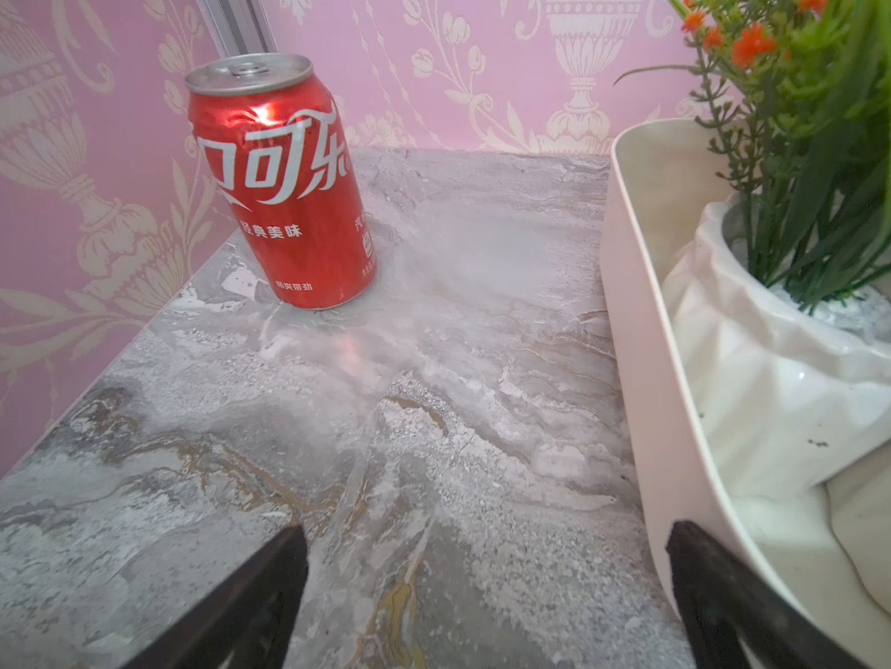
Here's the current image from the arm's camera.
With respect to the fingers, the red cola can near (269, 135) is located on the left.
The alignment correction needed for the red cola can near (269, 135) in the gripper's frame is 93 millimetres to the left and 85 millimetres up.
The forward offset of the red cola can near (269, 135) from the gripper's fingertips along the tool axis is 114 millimetres.
